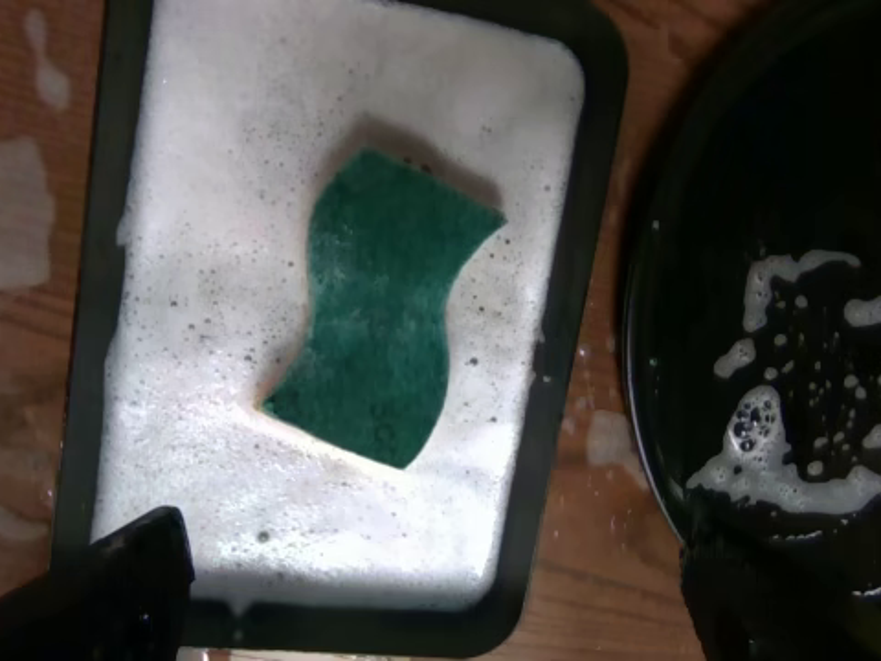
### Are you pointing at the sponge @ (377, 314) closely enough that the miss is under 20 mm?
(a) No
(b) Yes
a

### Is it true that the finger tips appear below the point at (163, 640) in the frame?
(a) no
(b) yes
a

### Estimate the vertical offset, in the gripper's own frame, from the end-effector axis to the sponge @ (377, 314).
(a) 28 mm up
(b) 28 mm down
b

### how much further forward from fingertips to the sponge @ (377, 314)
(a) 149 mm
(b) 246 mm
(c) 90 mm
a

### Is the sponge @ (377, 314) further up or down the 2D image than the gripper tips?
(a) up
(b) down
a

